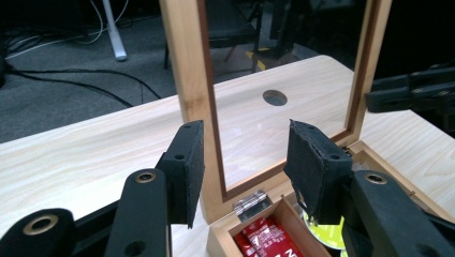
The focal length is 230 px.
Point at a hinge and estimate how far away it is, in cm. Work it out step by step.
Position in the image: (257, 201)
Opposite edges: (246, 196), (257, 213)
Size in the image = sqrt((257 - 246)**2 + (213 - 196)**2) = 20 px
True size ~ 2.0 cm
Depth = focal length * true size / size in the image = 230 * 2.0 / 20 = 23.0 cm
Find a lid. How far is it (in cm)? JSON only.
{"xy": [247, 124], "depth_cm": 20.2}
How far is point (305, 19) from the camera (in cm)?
19.3
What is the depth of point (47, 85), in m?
1.312
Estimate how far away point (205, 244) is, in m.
0.268
